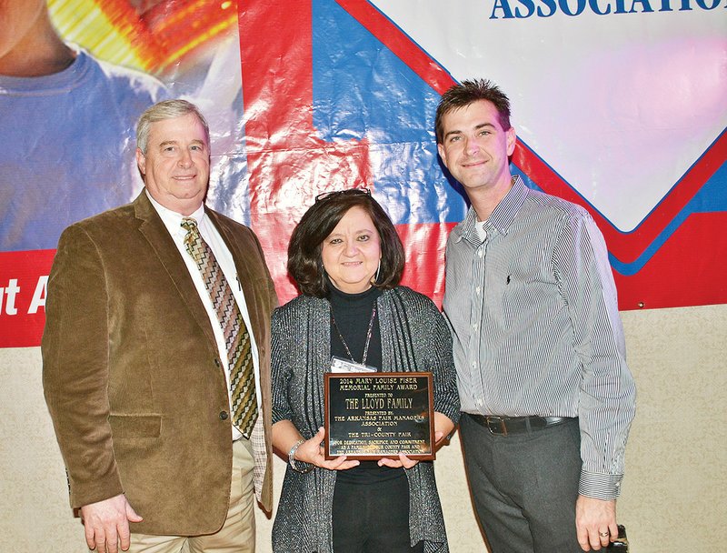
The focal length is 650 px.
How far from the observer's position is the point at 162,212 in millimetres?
2281

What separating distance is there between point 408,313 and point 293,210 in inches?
39.2

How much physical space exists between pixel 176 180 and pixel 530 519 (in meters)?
1.62

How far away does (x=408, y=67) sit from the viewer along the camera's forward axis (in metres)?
2.91

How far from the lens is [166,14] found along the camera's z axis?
2.83 m

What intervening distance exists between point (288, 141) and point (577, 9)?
1448 mm

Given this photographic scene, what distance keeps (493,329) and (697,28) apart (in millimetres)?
1934

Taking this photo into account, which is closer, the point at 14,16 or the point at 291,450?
the point at 291,450

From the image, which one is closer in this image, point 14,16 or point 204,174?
point 204,174

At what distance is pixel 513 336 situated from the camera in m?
2.09

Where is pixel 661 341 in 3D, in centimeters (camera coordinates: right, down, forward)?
(142, 31, 308)

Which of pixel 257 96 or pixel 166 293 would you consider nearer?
pixel 166 293

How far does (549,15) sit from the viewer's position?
116 inches

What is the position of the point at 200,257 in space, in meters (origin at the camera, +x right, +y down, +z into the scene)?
(-0.57, -0.07, 2.26)

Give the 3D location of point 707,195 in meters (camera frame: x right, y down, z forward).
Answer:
(1.59, -0.38, 2.99)

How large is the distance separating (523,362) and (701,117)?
1725 millimetres

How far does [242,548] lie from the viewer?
2381mm

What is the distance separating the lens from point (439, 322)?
2.23 m

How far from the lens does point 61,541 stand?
10.1ft

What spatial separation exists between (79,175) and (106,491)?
1483 mm

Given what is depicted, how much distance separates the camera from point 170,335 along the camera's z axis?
6.92ft
